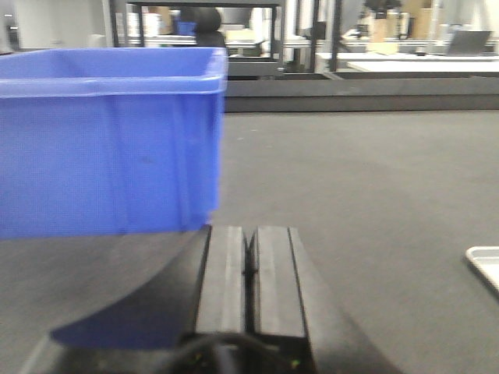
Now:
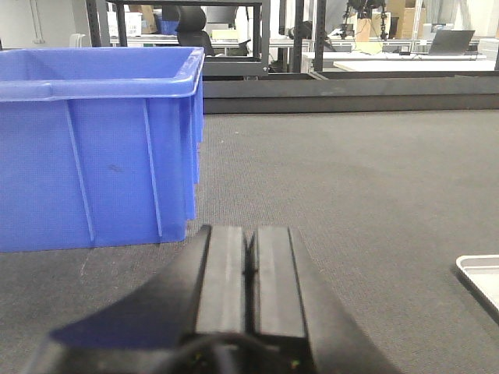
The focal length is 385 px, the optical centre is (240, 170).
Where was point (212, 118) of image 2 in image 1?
[230, 116]
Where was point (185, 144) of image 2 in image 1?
[210, 138]
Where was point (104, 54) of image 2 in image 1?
[132, 54]
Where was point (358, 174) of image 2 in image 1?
[373, 170]
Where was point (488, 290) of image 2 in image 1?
[497, 278]
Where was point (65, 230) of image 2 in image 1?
[99, 217]
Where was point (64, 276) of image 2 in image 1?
[99, 259]
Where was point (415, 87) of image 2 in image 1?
[431, 87]
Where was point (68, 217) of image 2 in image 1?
[102, 205]
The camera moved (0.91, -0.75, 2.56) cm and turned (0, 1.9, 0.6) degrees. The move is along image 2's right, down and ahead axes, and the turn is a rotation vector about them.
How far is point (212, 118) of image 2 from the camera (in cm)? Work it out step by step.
Same point in image 1: (230, 116)
Lens distortion: small
With the camera's turn undone = (230, 116) rotated by (0, -1.9, -0.6) degrees = (217, 116)
Shift in x = 217 - 212 = 5 px, too small to triangulate
Estimated depth ~ 89.3 cm
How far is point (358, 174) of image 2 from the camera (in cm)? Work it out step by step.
Same point in image 1: (373, 170)
Lens distortion: small
With the camera's turn undone = (373, 170) rotated by (0, -1.9, -0.6) degrees = (359, 169)
Shift in y = 169 - 174 = -5 px, too small to triangulate
Estimated depth ~ 58.4 cm
